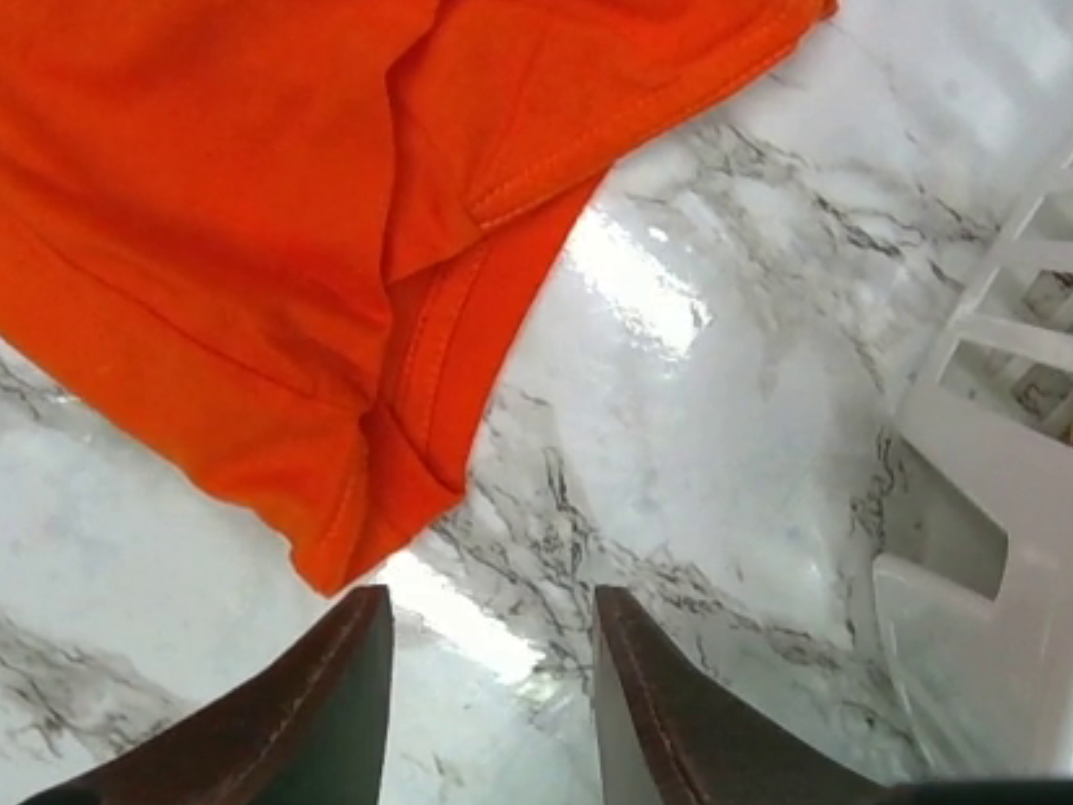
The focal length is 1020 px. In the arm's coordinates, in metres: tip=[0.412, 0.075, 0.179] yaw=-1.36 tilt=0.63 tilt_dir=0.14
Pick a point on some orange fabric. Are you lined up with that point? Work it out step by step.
Orange fabric: pixel (245, 125)
Where the gripper would land, going straight down: (483, 411)
Gap right in the picture ≈ -0.062 m
Gap up in the picture ≈ 0.081 m
Picture right, in the arm's axes = (cos(yaw), sin(yaw)) = (cos(-1.36), sin(-1.36)) = (0.209, -0.978)
Picture up, in the arm's axes = (-sin(yaw), cos(yaw)) = (0.978, 0.209)
Move = gap right × picture right + gap up × picture up = -0.062 × (0.209, -0.978) + 0.081 × (0.978, 0.209) = (0.066, 0.078) m
New position = tip + move = (0.412, 0.075) + (0.066, 0.078) = (0.478, 0.153) m
Distance to move = √(0.066² + 0.078²) = 0.102 m
Lined up (within 0.02 m)? 0.102 ≥ 0.02, so no
